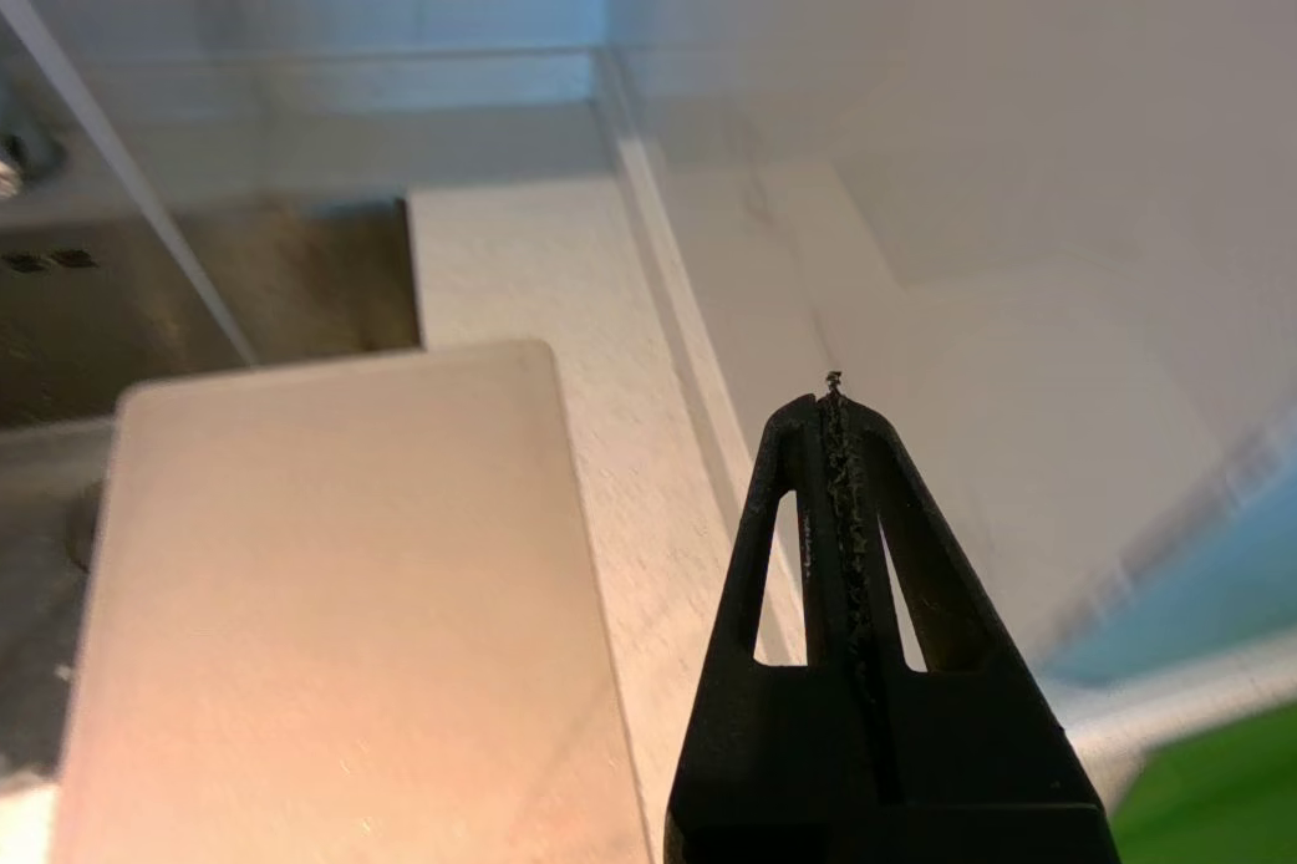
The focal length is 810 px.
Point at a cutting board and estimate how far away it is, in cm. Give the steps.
Position in the image: (340, 599)
Endpoints: (85, 624), (600, 610)
Span in the image = sqrt((600 - 85)^2 + (624 - 610)^2) = 515 px
Real span ≈ 24.6 cm
Distance = focal length * real span / span in the image = 810 * 24.6 / 515 = 38.7 cm
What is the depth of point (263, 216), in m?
0.599
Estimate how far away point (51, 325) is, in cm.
60.8
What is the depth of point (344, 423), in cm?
47.0
